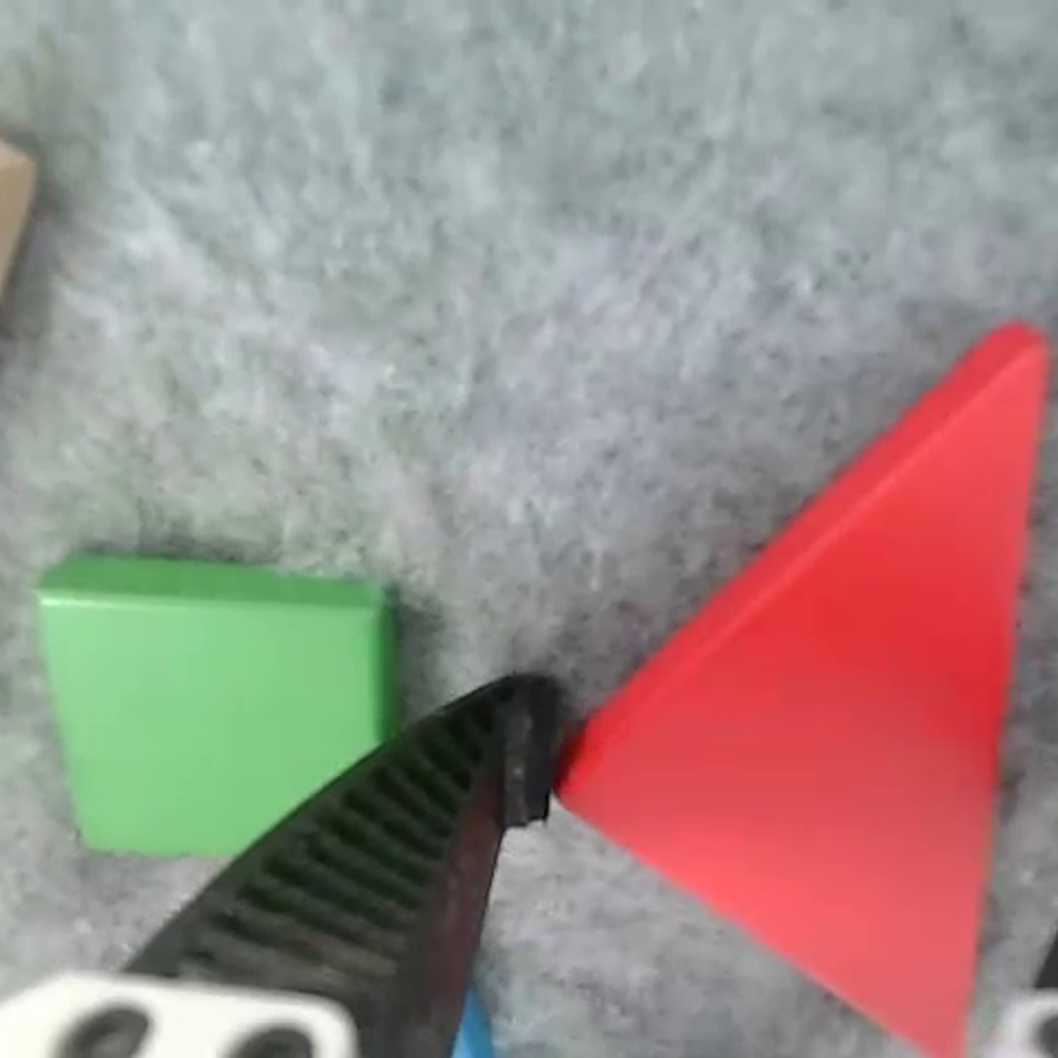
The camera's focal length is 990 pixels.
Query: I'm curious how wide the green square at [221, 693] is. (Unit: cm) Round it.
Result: About 4 cm.
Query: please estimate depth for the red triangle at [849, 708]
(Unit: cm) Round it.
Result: About 11 cm.
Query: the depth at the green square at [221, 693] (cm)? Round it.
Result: About 11 cm.
